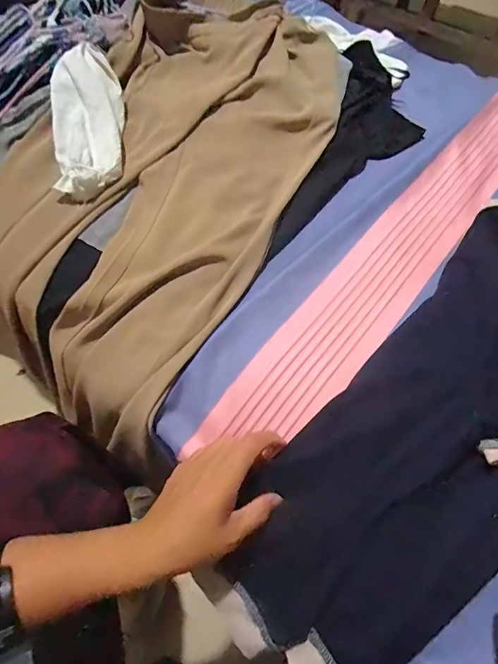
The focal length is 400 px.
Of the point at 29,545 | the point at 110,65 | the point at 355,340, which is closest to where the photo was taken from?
the point at 29,545

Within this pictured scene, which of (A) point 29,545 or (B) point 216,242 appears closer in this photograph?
(A) point 29,545

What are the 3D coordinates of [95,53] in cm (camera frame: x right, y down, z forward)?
(-24.2, -44.0, 63.0)

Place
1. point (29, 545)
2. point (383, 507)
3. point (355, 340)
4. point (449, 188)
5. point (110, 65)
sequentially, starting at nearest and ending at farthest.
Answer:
1. point (29, 545)
2. point (383, 507)
3. point (355, 340)
4. point (449, 188)
5. point (110, 65)

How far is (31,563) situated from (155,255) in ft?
1.074

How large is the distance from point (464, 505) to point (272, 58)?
68.5cm

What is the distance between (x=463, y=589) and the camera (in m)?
0.342

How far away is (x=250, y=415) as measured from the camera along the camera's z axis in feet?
1.366

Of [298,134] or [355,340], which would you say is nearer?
[355,340]

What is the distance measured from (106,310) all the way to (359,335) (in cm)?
28.7

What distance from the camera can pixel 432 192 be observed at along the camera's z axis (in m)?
0.561

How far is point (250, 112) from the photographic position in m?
0.599

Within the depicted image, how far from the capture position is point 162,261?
475mm

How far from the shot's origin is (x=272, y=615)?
35.8 cm

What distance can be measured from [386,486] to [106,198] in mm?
478

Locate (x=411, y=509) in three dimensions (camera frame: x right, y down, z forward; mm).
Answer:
(147, 161, 362)

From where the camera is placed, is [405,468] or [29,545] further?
[405,468]

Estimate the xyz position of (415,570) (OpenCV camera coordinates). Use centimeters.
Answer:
(14.6, 20.9, 35.0)

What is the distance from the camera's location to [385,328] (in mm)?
448

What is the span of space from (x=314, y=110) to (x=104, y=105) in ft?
1.037

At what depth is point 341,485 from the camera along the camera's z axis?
0.387 metres

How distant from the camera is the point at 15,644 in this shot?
0.284m

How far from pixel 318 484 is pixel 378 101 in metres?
0.602
